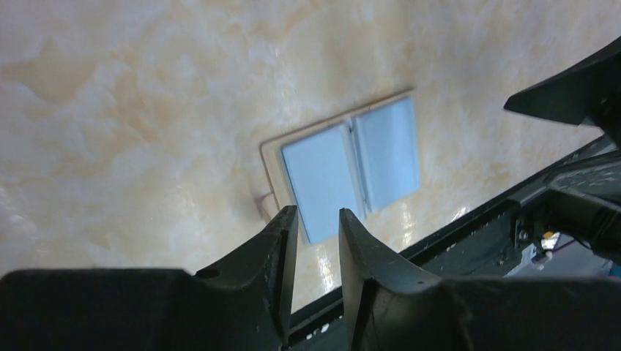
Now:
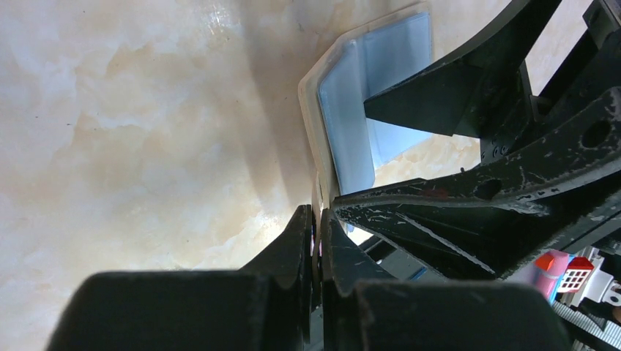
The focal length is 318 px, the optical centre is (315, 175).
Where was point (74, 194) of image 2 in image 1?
[227, 204]
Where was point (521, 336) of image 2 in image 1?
on the gripper
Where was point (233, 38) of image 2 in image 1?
[314, 113]
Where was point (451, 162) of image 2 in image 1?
[476, 189]
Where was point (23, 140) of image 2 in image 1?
[210, 174]
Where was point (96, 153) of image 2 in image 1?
[240, 181]
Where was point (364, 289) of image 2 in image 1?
on the gripper
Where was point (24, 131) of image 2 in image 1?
[211, 169]
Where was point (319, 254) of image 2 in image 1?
on the gripper
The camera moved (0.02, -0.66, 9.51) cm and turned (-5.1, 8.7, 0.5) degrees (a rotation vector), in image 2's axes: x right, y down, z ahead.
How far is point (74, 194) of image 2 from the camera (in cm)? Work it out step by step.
Match in image 1: (227, 204)
Lens distortion: small
With the camera's turn undone = (227, 204) rotated by (5.1, -8.7, -0.5) degrees = (173, 177)
Parallax in x = 173 - 74 = 99 px
Pixels from centre = 173 - 315 = -142 px
Depth = (focal length * move right - pixels from centre * move ahead) / parallax = (318 * 0.02 - (-142) * 9.51) / 99 = (6.36 - (-1350.42)) / 99 = 1356.78 / 99 = 13.7 cm
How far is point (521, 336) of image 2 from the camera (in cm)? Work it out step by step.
Match in image 1: it moves with the camera, so can't triangulate
Depth ≈ 2.9 cm
